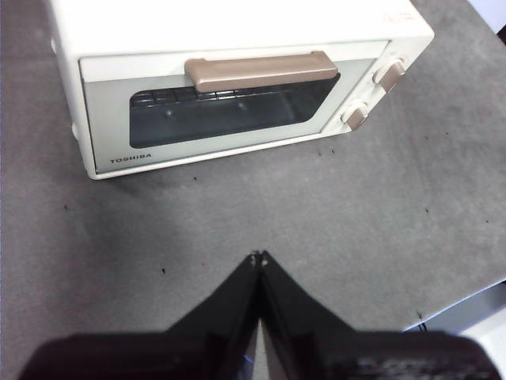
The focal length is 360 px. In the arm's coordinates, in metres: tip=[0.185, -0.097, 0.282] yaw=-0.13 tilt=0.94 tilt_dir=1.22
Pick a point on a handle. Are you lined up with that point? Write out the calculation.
Handle: pixel (225, 74)
Where the gripper would land if lowered vertically: (179, 364)
Offset right in the image: about -0.006 m, after correcting for the viewing angle (in raw pixels, the point is right of the landing spot)
Offset up in the image: about 0.177 m
Image right, in the arm's axes = (cos(yaw), sin(yaw)) = (cos(-0.13), sin(-0.13)) = (0.992, -0.130)
Image up, in the arm's axes = (-sin(yaw), cos(yaw)) = (0.130, 0.992)
Move = offset right * image right + offset up * image up = -0.006 * (0.992, -0.130) + 0.177 * (0.130, 0.992) = (0.017, 0.176) m
New position = tip + move = (0.185, -0.097) + (0.017, 0.176) = (0.202, 0.079) m
Length of the move = sqrt(0.017^2 + 0.176^2) = 0.177 m
Lined up (within 0.02 m)? 0.177 >= 0.02, so no
